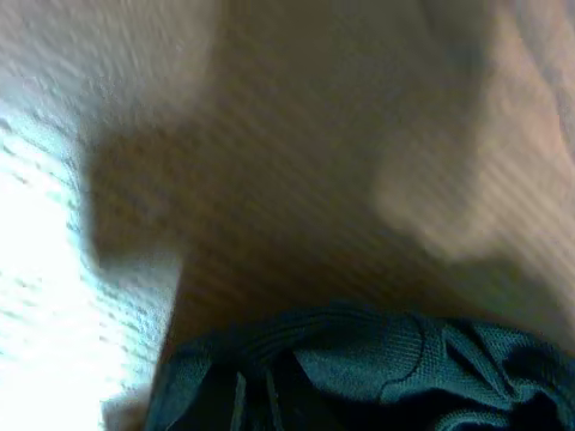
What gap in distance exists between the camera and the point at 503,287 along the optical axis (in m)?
0.146

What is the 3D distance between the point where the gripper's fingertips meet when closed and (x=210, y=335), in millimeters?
22

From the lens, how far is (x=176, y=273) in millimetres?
104

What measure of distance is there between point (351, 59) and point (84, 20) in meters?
0.064

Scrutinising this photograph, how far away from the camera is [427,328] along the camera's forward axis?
13.1 cm

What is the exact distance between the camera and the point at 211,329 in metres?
0.113

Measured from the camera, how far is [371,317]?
124 mm

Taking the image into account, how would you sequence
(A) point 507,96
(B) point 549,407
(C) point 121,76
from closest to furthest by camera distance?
(C) point 121,76
(A) point 507,96
(B) point 549,407

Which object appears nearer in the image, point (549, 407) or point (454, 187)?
point (454, 187)

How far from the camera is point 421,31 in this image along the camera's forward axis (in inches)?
4.16

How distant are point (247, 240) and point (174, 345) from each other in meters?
0.038

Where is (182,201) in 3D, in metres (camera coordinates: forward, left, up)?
(0.099, 0.027, 0.004)

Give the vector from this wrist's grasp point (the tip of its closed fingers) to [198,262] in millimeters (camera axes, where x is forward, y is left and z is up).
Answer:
(10, 16, 21)

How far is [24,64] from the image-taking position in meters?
0.078

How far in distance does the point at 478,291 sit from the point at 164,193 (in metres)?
0.113

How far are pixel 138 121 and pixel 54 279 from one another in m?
0.045

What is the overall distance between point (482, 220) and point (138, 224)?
0.355 feet

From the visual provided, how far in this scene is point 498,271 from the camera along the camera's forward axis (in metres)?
0.143

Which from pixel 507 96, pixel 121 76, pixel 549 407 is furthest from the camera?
pixel 549 407

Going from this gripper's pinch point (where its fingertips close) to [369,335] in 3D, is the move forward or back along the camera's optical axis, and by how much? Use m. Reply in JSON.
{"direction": "forward", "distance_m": 0.027}

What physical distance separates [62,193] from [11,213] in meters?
0.013

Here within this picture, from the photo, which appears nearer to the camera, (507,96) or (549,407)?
(507,96)

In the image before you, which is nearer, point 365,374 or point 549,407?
point 365,374

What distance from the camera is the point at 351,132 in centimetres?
10.8

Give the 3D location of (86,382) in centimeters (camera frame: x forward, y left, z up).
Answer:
(10.5, 5.7, -4.7)

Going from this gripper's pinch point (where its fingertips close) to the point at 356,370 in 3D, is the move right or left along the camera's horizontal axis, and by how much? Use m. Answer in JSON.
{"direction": "right", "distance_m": 0.030}

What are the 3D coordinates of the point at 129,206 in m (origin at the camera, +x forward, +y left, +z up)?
(0.095, 0.040, 0.002)
